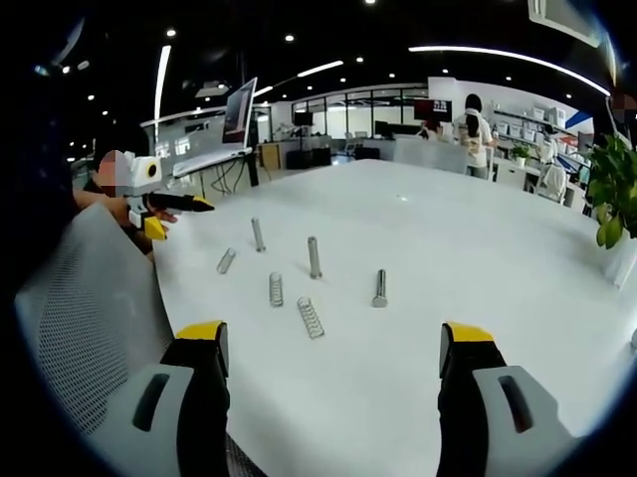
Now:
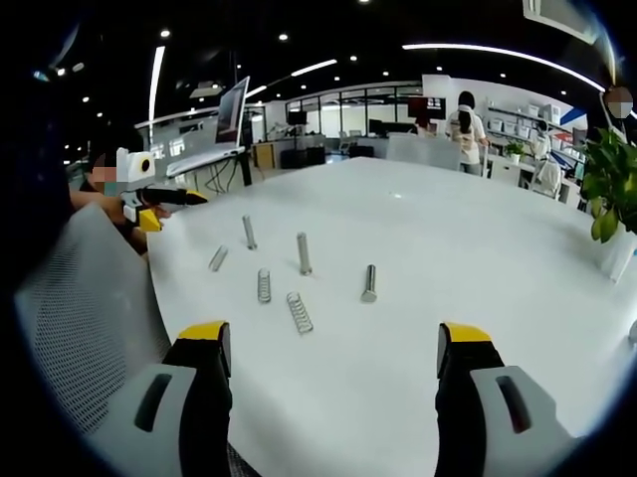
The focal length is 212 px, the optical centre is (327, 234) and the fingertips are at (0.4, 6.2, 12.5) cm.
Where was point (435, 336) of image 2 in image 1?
[438, 336]
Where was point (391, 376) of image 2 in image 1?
[399, 380]
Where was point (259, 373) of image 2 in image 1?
[264, 375]
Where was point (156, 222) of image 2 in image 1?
[161, 230]
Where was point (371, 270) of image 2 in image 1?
[381, 274]
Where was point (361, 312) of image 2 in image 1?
[371, 317]
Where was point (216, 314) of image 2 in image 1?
[219, 316]
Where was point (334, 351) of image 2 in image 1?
[345, 356]
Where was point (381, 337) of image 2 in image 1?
[391, 342]
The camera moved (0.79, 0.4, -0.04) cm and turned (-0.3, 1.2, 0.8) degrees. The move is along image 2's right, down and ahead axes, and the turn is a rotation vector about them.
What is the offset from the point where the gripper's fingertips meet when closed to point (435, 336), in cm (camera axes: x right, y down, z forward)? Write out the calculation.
In image 1: (438, 336)
Lens distortion: too large to triangulate
Depth by eye ≈ 17.4 cm
Right of the camera ≈ 10.8 cm
Down from the camera ≈ 10.2 cm
Offset = (right, down, depth) − fingertips = (10.8, 10.2, 17.4) − (0.4, 6.2, 12.5) = (10.4, 4.0, 4.9) cm
Would closing now pinch that exact spot? no
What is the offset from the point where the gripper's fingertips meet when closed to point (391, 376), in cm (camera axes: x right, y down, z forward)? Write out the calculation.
In image 1: (399, 380)
Lens distortion: too large to triangulate
Depth by eye ≈ 14.5 cm
Right of the camera ≈ 5.5 cm
Down from the camera ≈ 12.1 cm
Offset = (right, down, depth) − fingertips = (5.5, 12.1, 14.5) − (0.4, 6.2, 12.5) = (5.1, 5.9, 2.0) cm
Would closing now pinch that exact spot? no
